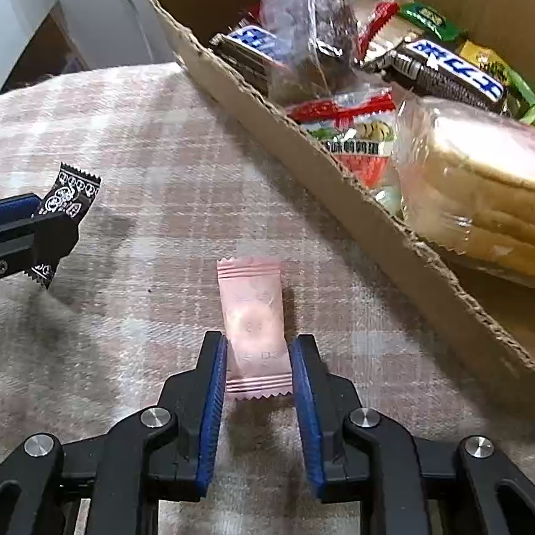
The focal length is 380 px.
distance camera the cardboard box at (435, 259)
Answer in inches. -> Somewhere near 3.4 in.
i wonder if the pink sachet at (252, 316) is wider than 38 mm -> No
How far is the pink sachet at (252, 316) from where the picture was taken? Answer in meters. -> Maybe 0.122 m.
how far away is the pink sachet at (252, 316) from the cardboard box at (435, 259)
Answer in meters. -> Close to 0.060 m.
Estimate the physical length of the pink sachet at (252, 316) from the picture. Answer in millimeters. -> Around 47 mm long.
